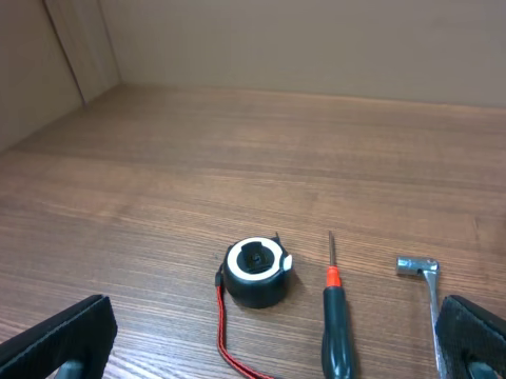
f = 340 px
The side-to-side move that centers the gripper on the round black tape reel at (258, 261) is 16 mm left.
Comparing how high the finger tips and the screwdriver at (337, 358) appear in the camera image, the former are higher.
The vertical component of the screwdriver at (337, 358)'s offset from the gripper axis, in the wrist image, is 123 mm down.
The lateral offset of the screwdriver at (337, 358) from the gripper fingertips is 38 mm right.
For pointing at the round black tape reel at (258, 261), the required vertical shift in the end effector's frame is down.
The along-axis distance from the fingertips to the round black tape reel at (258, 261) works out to 147 mm.
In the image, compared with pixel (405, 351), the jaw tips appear higher.
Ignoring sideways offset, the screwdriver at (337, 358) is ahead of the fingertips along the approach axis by 80 mm.
